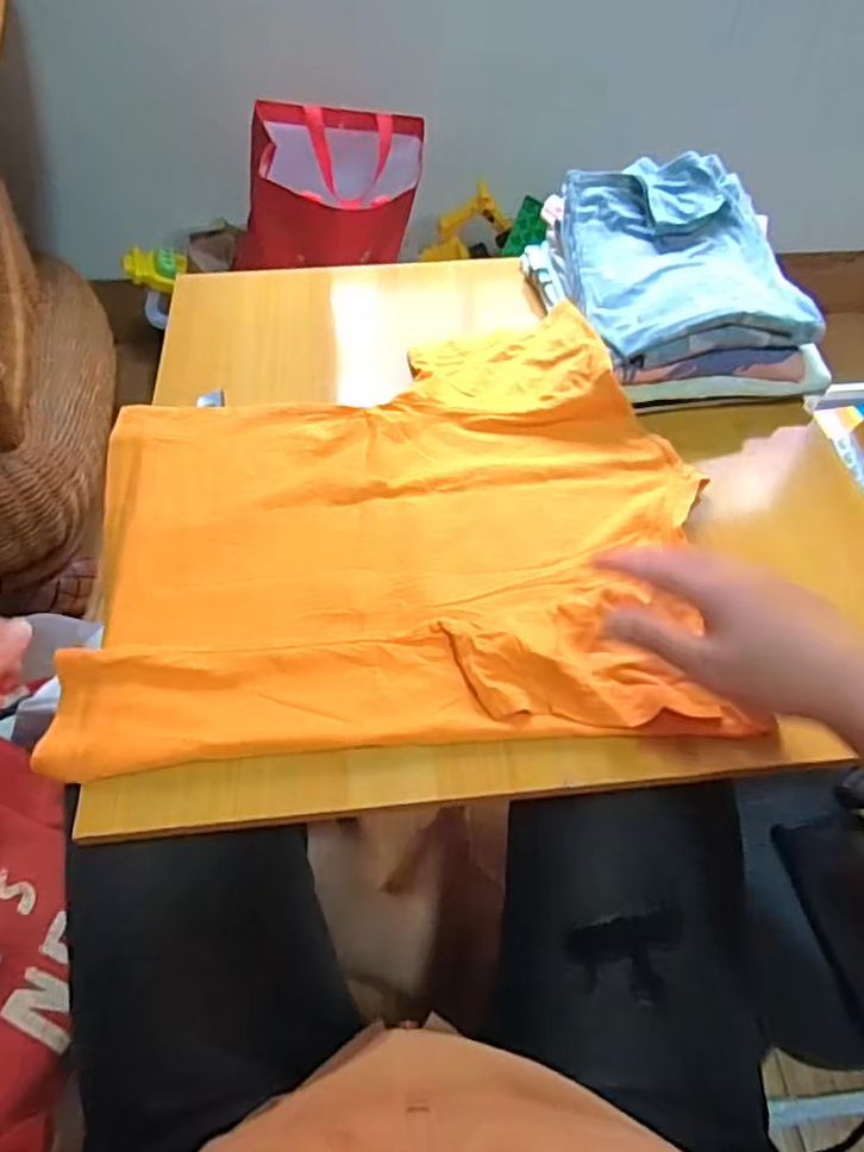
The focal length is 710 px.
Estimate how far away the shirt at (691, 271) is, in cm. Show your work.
Edges: (565, 295), (809, 296)
Actual size ≈ 22.6 cm
Size in pixels = sqrt((809 - 565)^2 + (296 - 295)^2) = 244 px
Distance from the camera = focal length * actual size / size in pixels = 710 * 22.6 / 244 = 65.8 cm
